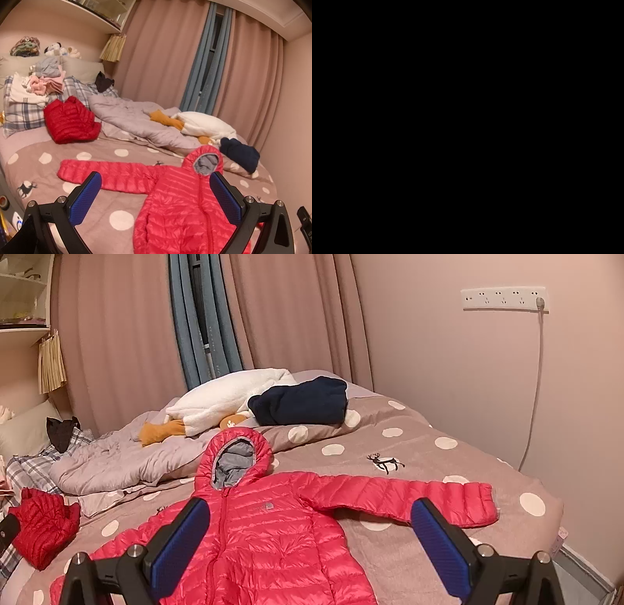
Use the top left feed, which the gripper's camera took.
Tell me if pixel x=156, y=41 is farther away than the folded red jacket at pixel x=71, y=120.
Yes
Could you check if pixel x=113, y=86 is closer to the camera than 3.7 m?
Yes
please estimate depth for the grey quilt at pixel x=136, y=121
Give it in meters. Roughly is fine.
0.89 m
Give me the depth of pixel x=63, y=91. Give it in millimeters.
700 mm
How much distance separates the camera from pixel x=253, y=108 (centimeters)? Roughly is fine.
121 cm
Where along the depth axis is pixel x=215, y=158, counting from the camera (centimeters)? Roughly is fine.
60 cm
